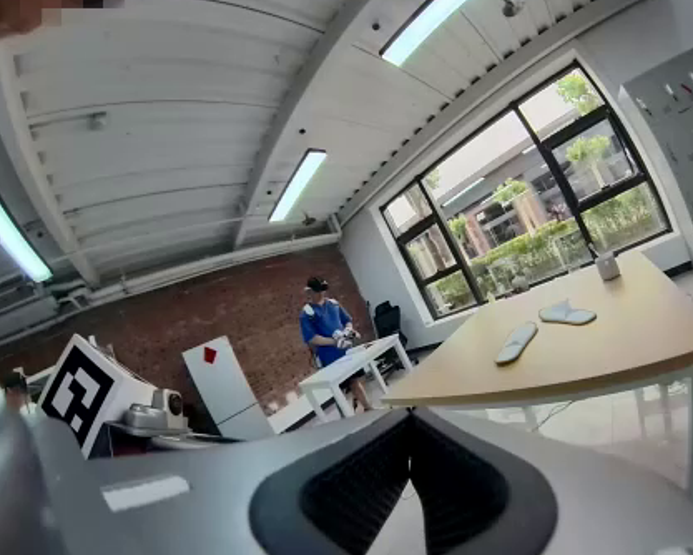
The distance from the camera to pixel <183, 329> is 3.0m.
Comparing the slippers near <517, 346> and pixel <250, 213>, the more distant object is pixel <250, 213>.
The 3D distance between the slippers near <517, 346> and pixel <240, 392> comes to 2.8m.
Comparing how far pixel <266, 284> and pixel <198, 216> are from the camera, the farther is pixel <266, 284>.
The scene depth at pixel <376, 270> is 4.2m.
